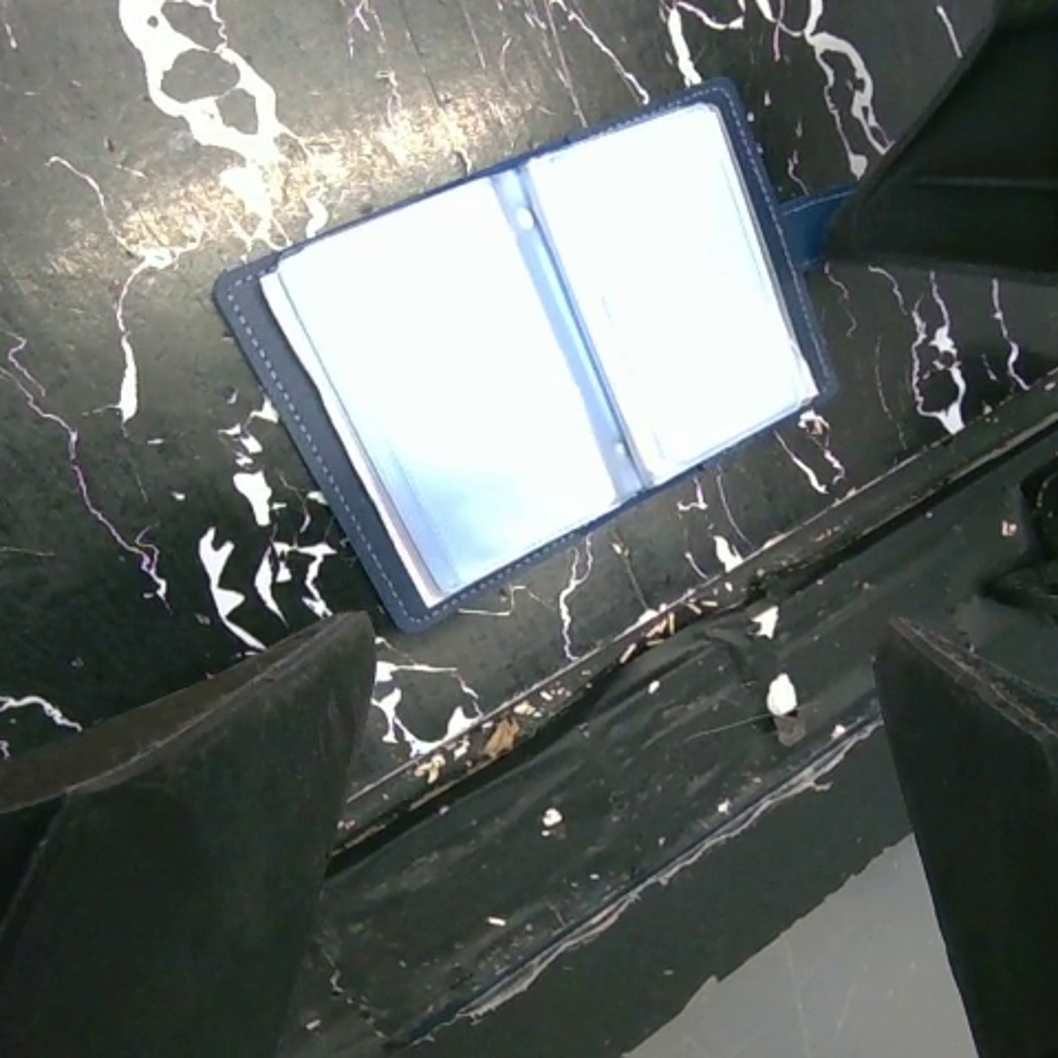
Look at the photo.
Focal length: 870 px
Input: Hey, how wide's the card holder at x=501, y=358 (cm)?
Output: The width across the card holder at x=501, y=358 works out to 10 cm.
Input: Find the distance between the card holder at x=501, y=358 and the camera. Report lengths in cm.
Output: The camera sees the card holder at x=501, y=358 at a depth of 23 cm.
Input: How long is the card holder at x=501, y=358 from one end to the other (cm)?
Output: The span of the card holder at x=501, y=358 along its longest direction is 16 cm.
